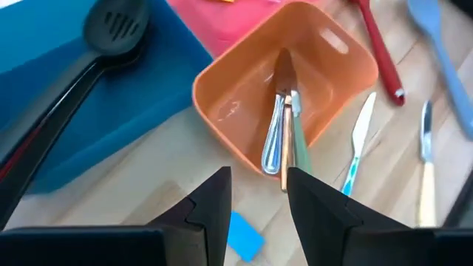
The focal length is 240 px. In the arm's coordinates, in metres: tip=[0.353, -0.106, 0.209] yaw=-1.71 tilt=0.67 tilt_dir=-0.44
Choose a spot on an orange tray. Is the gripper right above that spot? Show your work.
Orange tray: at (221, 81)
Going straight down, the gripper lands at: (210, 195)
Error right in the picture ≈ 0.005 m
Error up in the picture ≈ 0.135 m
Picture right, in the arm's axes = (cos(yaw), sin(yaw)) = (cos(-1.71), sin(-1.71)) = (-0.139, -0.990)
Picture up, in the arm's axes = (-sin(yaw), cos(yaw)) = (0.990, -0.139)
Move = error right · picture right + error up · picture up = 0.005 · (-0.139, -0.990) + 0.135 · (0.990, -0.139) = (0.133, -0.024) m
New position = tip + move = (0.353, -0.106) + (0.133, -0.024) = (0.486, -0.130) m
Length of the move = √(0.133² + (-0.024)²) = 0.135 m
Lined up (within 0.02 m)? 0.135 ≥ 0.02, so no
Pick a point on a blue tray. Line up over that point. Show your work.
Blue tray: at (154, 88)
Going straight down, the gripper lands at: (210, 195)
Error right in the picture ≈ -0.079 m
Error up in the picture ≈ 0.138 m
Picture right, in the arm's axes = (cos(yaw), sin(yaw)) = (cos(-1.71), sin(-1.71)) = (-0.139, -0.990)
Picture up, in the arm's axes = (-sin(yaw), cos(yaw)) = (0.990, -0.139)
Move = error right · picture right + error up · picture up = -0.079 · (-0.139, -0.990) + 0.138 · (0.990, -0.139) = (0.148, 0.059) m
New position = tip + move = (0.353, -0.106) + (0.148, 0.059) = (0.501, -0.047) m
Length of the move = √(0.148² + 0.059²) = 0.159 m
Already lined up (within 0.02 m)? 0.159 ≥ 0.02, so no
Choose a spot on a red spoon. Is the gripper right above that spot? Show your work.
Red spoon: at (378, 48)
Going straight down, the gripper lands at: (210, 195)
Error right in the picture ≈ 0.259 m
Error up in the picture ≈ 0.227 m
Picture right, in the arm's axes = (cos(yaw), sin(yaw)) = (cos(-1.71), sin(-1.71)) = (-0.139, -0.990)
Picture up, in the arm's axes = (-sin(yaw), cos(yaw)) = (0.990, -0.139)
Move = error right · picture right + error up · picture up = 0.259 · (-0.139, -0.990) + 0.227 · (0.990, -0.139) = (0.189, -0.288) m
New position = tip + move = (0.353, -0.106) + (0.189, -0.288) = (0.542, -0.394) m
Length of the move = √(0.189² + (-0.288)²) = 0.344 m
Lined up (within 0.02 m)? 0.344 ≥ 0.02, so no
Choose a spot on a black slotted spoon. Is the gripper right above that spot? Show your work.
Black slotted spoon: at (111, 33)
Going straight down, the gripper lands at: (210, 195)
Error right in the picture ≈ -0.133 m
Error up in the picture ≈ 0.192 m
Picture right, in the arm's axes = (cos(yaw), sin(yaw)) = (cos(-1.71), sin(-1.71)) = (-0.139, -0.990)
Picture up, in the arm's axes = (-sin(yaw), cos(yaw)) = (0.990, -0.139)
Move = error right · picture right + error up · picture up = -0.133 · (-0.139, -0.990) + 0.192 · (0.990, -0.139) = (0.209, 0.105) m
New position = tip + move = (0.353, -0.106) + (0.209, 0.105) = (0.562, -0.001) m
Length of the move = √(0.209² + 0.105²) = 0.234 m
Lined up (within 0.02 m)? 0.234 ≥ 0.02, so no
